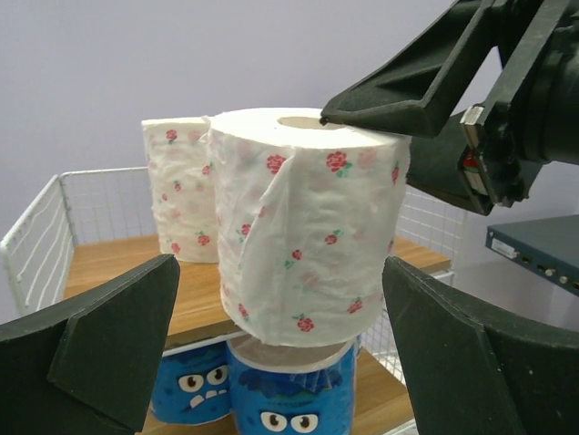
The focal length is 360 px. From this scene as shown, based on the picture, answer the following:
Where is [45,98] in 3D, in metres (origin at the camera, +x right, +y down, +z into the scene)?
(-0.375, -0.184, 0.547)

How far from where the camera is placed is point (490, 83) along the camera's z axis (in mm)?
683

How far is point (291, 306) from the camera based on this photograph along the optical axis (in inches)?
7.32

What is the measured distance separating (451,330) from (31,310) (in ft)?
0.637

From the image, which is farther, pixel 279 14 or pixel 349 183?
pixel 279 14

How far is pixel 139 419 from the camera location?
112mm

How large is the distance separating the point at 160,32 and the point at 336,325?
54.8 cm

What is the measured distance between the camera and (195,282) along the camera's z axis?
264 mm

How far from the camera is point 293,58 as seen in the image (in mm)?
608

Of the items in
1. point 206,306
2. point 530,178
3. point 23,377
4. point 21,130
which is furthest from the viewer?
point 21,130

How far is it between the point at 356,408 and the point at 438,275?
6.28 inches

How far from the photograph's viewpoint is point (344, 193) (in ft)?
0.537

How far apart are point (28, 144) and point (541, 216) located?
99.8cm

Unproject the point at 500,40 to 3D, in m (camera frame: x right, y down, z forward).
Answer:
(0.096, -0.081, 0.162)

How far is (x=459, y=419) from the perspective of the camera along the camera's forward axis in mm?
80

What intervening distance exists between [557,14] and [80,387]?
210mm

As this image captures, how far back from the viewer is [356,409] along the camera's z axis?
13.60 inches

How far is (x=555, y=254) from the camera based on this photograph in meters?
0.546

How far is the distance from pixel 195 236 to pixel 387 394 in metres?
0.254

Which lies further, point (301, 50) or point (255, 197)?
point (301, 50)

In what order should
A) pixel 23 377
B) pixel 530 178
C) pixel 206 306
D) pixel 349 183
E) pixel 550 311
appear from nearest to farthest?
pixel 23 377, pixel 349 183, pixel 530 178, pixel 206 306, pixel 550 311

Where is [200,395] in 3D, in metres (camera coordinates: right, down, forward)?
(-0.082, 0.164, 0.326)
